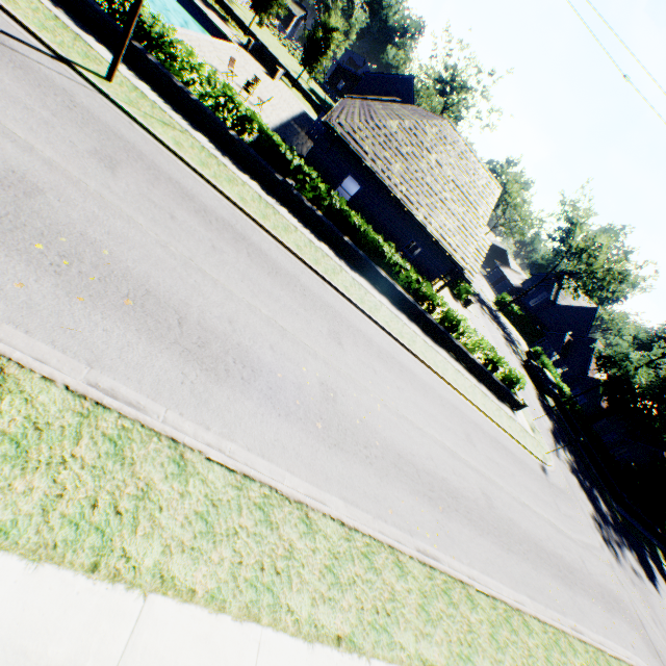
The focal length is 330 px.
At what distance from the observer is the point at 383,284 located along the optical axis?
1742cm

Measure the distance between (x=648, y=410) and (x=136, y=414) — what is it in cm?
4228

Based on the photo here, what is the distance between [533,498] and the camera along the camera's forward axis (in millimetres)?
15609

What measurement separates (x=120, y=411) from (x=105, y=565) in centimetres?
204

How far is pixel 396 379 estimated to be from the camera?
12914 millimetres

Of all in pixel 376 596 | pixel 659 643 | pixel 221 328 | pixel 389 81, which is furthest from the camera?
pixel 389 81

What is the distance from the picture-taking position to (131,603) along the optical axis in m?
4.02

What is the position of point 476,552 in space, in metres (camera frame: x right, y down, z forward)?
(4.24, 6.50, 9.88)

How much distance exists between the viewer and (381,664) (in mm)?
5746

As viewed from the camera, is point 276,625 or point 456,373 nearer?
point 276,625

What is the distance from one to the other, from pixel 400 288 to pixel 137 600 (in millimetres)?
15796

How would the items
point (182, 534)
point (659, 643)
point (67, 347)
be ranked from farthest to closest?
point (659, 643), point (67, 347), point (182, 534)

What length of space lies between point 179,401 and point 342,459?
416 centimetres

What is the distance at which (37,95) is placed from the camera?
26.8 ft

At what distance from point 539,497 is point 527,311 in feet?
172

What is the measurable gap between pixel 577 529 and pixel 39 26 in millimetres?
29779

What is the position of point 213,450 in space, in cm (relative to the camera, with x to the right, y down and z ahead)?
(-211, 207, 589)

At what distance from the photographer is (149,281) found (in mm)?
7215

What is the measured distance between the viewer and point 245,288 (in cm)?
948

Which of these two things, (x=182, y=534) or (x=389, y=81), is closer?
(x=182, y=534)

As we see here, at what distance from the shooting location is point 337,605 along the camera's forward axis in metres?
5.81

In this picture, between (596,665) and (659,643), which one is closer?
(596,665)

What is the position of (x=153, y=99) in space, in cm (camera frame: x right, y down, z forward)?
(-655, -852, 1215)
